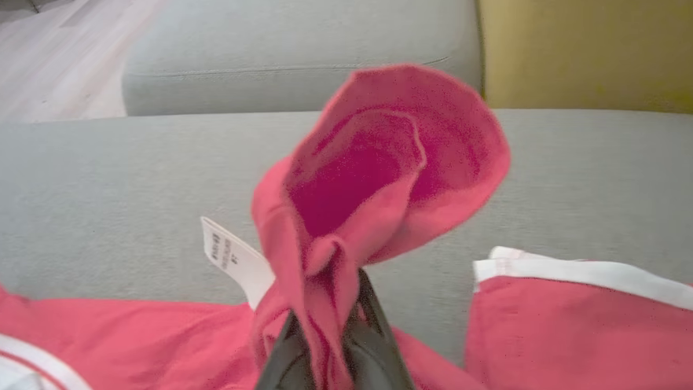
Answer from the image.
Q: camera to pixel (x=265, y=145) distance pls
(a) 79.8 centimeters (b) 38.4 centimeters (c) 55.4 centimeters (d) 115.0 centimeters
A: (b) 38.4 centimeters
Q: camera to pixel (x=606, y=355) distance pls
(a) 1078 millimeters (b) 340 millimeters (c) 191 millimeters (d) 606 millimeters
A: (c) 191 millimeters
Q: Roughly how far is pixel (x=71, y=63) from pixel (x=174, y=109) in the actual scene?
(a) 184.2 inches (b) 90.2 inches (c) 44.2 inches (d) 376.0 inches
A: (c) 44.2 inches
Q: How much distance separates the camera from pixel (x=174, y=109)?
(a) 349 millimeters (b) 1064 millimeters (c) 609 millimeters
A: (c) 609 millimeters
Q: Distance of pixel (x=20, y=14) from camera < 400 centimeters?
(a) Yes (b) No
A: (a) Yes
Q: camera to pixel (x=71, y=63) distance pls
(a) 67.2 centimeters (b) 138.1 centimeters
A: (b) 138.1 centimeters
